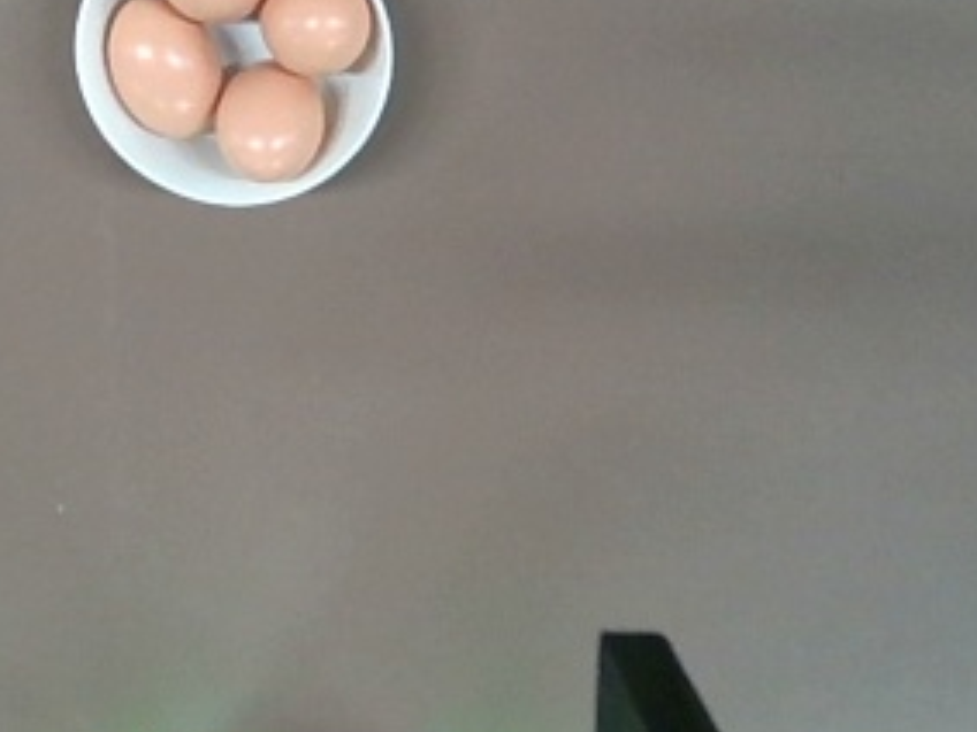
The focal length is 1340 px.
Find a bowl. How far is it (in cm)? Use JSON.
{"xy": [195, 170], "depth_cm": 52.3}
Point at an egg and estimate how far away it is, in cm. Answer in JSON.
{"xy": [163, 63], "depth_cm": 50.5}
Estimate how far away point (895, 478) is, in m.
0.612
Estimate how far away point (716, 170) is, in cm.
56.2
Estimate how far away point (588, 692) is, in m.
0.663
